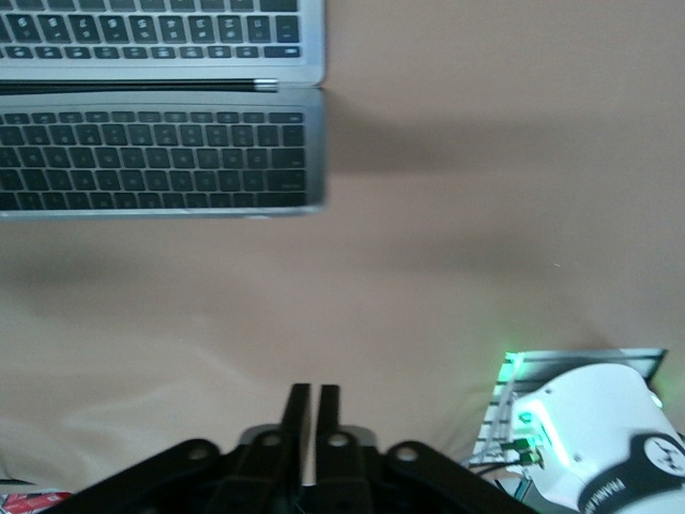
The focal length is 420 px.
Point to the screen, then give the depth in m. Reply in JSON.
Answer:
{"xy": [161, 161], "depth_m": 0.322}

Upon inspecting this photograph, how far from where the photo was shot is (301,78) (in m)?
0.295

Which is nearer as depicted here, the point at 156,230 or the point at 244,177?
the point at 244,177

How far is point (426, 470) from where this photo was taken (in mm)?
102

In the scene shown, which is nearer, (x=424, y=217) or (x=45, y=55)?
(x=45, y=55)

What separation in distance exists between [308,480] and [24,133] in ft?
1.164

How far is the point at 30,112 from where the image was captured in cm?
29.6

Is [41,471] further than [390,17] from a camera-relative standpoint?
Yes

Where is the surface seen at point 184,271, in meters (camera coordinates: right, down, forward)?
(-0.151, 0.012, 0.388)

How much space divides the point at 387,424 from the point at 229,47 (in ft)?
1.516

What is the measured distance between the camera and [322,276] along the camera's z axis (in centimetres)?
40.0

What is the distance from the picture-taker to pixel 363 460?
10.7cm

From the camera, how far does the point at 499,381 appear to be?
50.3 centimetres

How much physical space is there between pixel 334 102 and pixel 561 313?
0.329 meters

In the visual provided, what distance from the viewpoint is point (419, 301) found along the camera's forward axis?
424mm

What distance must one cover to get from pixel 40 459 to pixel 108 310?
300mm

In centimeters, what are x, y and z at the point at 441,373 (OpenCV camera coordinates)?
(11.4, 13.5, 48.8)

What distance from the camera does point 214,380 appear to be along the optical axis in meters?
0.472
